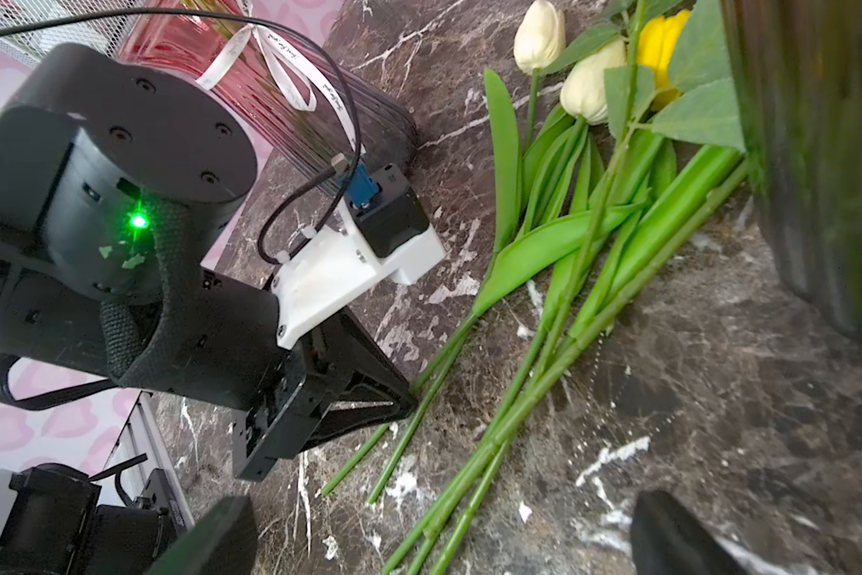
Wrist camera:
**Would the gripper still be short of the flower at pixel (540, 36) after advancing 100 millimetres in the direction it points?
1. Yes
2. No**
1

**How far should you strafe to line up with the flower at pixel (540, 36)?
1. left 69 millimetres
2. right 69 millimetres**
2

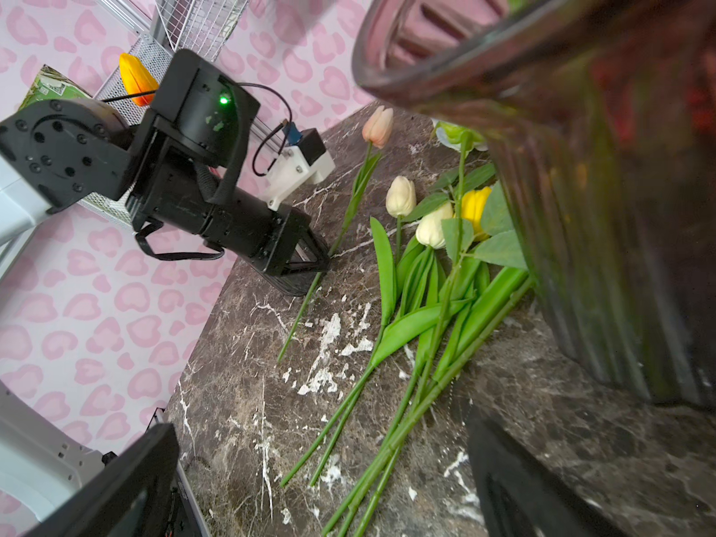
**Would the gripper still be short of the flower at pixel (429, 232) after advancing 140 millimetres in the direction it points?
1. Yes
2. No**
1

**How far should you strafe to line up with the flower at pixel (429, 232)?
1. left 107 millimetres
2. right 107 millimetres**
2

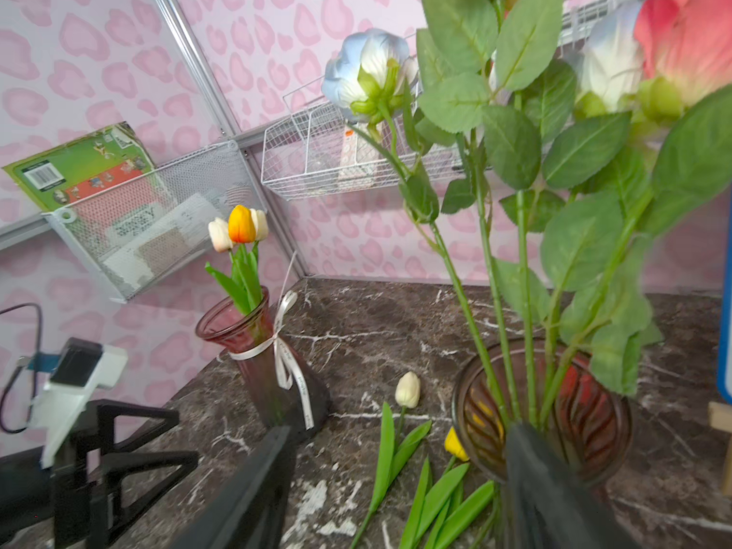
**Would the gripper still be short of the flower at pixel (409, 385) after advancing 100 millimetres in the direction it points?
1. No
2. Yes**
2

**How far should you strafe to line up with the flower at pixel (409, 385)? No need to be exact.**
right 19 millimetres

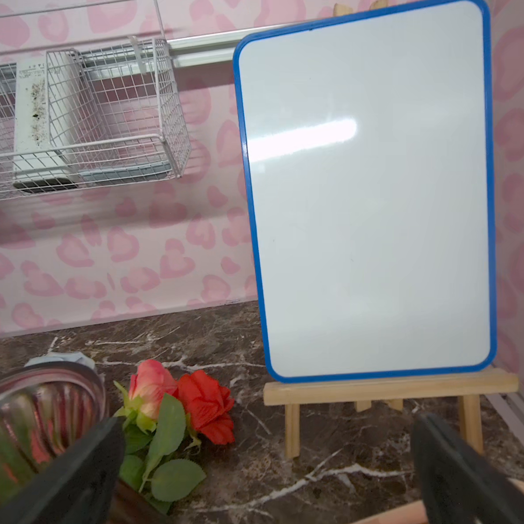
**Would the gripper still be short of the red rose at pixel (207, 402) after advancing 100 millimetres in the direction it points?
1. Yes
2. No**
1

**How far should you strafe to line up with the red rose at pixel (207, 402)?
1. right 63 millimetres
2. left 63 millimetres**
2

